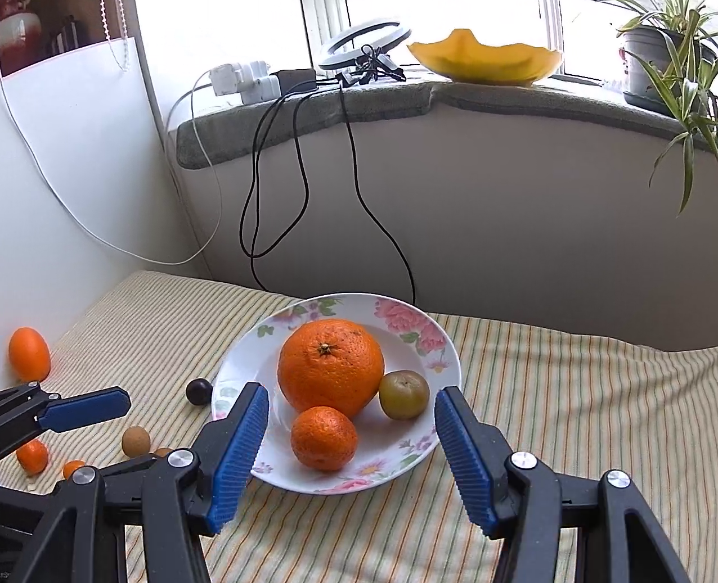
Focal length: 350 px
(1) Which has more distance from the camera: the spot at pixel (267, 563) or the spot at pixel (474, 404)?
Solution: The spot at pixel (474, 404), it's more distant.
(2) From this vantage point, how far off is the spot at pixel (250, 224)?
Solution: The spot at pixel (250, 224) sits about 515 mm away.
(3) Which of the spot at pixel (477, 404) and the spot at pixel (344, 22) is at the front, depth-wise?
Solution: Pretty sure it's the spot at pixel (477, 404).
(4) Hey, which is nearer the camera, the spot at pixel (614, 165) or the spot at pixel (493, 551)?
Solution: the spot at pixel (493, 551)
